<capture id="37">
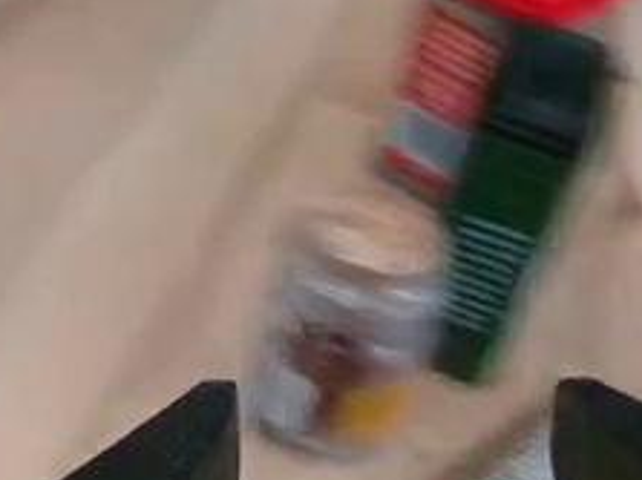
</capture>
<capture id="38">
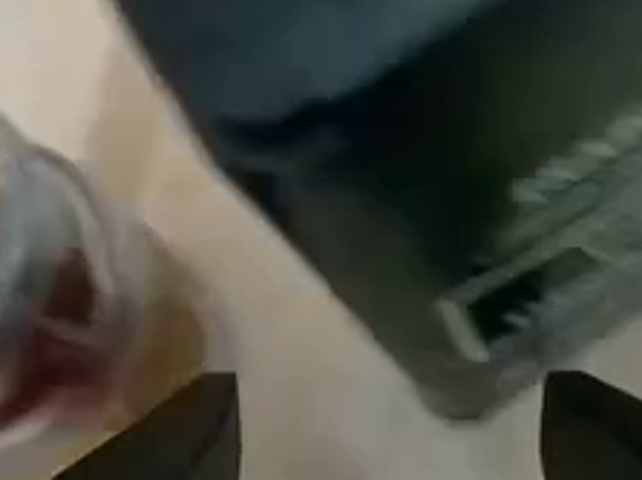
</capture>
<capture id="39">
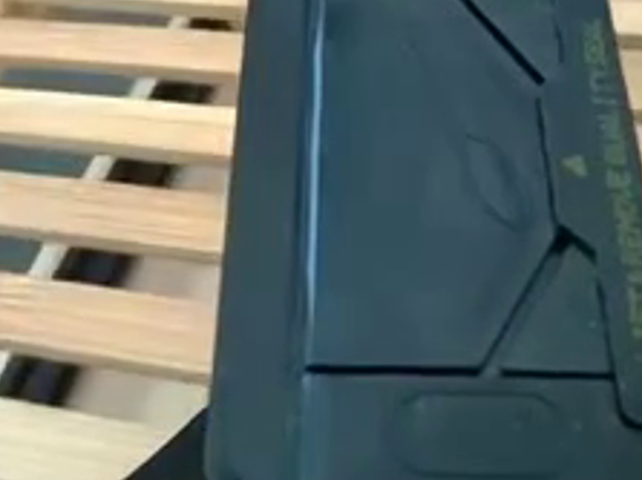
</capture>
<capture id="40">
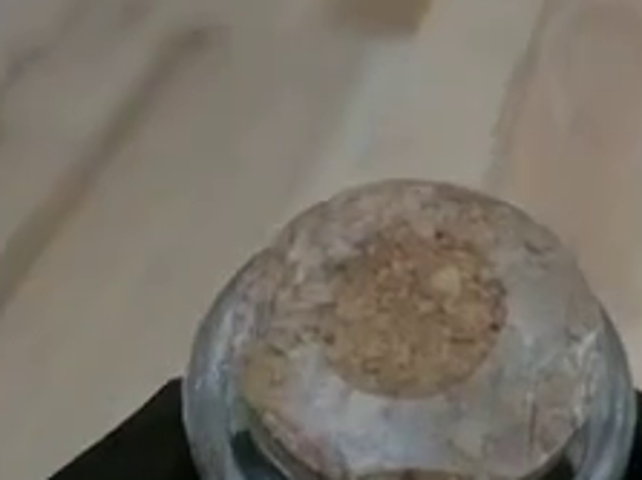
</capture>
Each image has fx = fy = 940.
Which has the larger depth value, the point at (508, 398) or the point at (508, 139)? point at (508, 139)
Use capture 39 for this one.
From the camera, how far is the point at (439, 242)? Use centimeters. 7.5
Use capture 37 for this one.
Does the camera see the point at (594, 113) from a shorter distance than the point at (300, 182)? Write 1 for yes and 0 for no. 1
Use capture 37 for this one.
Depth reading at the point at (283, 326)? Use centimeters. 21.1
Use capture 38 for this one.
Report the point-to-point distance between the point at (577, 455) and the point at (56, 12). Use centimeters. 12.3
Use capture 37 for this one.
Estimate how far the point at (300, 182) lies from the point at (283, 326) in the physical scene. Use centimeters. 11.0
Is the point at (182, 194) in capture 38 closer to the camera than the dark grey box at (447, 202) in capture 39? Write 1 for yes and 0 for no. 0
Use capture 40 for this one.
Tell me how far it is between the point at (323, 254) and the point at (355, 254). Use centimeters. 0.3
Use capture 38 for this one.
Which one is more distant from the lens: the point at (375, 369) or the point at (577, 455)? point at (375, 369)
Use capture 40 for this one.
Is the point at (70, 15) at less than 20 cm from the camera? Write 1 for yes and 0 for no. 0
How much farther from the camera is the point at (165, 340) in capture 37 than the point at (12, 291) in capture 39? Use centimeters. 7.6
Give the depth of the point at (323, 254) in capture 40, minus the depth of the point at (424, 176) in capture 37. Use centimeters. -21.9
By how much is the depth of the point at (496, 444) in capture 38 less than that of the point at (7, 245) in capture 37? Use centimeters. 13.9
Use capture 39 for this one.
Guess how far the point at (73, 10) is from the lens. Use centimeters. 24.2
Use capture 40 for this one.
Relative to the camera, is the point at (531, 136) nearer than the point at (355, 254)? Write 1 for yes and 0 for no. 0
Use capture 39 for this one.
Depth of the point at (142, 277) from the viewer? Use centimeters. 18.4
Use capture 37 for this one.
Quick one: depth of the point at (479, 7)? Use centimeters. 27.2
